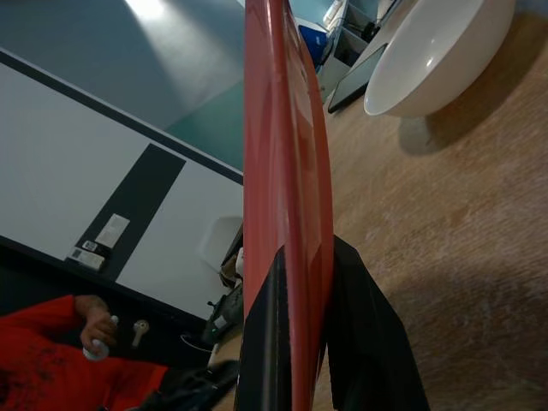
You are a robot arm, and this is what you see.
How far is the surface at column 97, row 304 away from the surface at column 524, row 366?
roughly 1072 millimeters
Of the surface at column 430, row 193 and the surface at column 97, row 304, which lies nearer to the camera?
the surface at column 430, row 193
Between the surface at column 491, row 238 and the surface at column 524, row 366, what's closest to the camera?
the surface at column 524, row 366
